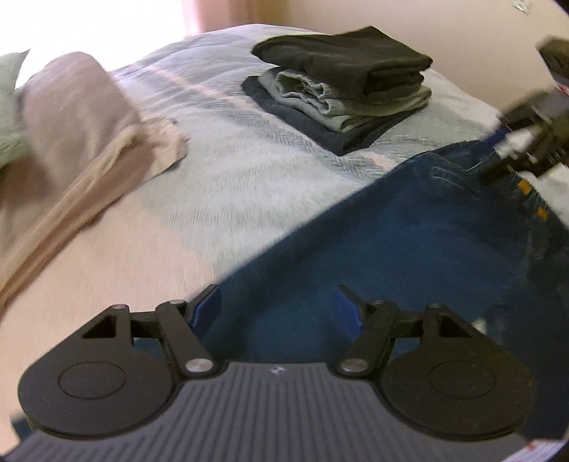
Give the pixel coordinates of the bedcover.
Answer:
(221,171)

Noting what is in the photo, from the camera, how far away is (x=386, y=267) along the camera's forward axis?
24.1 cm

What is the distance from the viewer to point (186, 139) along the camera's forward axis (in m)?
0.36

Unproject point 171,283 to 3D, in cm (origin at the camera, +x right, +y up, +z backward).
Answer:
(-10.5, -4.7, -23.9)

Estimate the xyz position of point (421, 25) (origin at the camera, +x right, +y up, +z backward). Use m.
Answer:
(0.695, 1.030, -0.876)

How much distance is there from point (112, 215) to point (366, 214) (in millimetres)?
300

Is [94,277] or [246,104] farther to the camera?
[246,104]

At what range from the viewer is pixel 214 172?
318 mm

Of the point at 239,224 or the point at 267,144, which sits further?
the point at 267,144

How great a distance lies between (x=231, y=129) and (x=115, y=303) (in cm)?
28.0

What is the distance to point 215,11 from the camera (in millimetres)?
1268

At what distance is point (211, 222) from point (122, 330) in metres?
0.21

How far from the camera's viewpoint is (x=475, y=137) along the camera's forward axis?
14.13 inches

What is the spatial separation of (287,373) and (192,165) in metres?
0.31

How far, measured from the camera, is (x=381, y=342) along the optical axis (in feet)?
0.24

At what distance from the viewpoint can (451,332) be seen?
7.8 centimetres

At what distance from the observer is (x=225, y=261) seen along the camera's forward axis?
252 mm

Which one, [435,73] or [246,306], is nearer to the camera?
[246,306]
